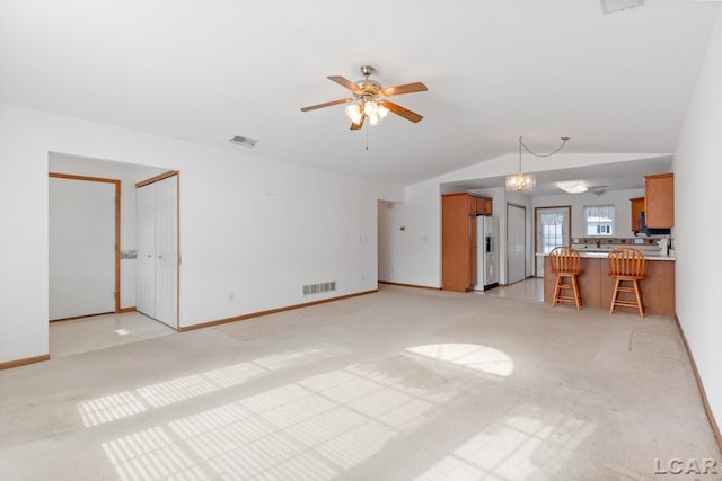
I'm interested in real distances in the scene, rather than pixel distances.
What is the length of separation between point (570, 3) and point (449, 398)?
2.75 metres

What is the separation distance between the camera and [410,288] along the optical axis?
8164 mm

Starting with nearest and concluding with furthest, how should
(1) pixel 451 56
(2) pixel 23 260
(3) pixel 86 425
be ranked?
(3) pixel 86 425 → (1) pixel 451 56 → (2) pixel 23 260

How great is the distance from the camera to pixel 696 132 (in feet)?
9.91

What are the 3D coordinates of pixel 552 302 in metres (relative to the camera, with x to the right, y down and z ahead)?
(3.33, 1.08, 6.15)

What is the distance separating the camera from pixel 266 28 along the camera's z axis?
8.27 feet

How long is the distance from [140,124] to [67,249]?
8.78ft

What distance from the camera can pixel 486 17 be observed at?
234 cm

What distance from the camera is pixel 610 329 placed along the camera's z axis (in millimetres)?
4523

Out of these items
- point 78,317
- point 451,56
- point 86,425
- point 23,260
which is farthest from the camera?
point 78,317

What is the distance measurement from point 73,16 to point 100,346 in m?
3.32

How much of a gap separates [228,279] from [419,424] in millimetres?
3604

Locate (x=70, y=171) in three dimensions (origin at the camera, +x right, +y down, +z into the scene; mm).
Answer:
(-4315, -1022, 5246)

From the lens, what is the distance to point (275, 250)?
18.5ft

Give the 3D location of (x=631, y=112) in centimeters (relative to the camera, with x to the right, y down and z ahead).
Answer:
(287, -137, 375)

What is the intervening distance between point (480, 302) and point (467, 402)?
409cm

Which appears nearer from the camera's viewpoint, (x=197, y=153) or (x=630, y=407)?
(x=630, y=407)

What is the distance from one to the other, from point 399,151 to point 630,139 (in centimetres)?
313

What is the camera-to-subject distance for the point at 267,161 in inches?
216

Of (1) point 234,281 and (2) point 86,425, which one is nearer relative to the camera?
(2) point 86,425

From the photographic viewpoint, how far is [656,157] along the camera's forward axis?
5273mm

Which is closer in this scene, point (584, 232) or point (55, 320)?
point (55, 320)

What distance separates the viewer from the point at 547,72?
3055 mm
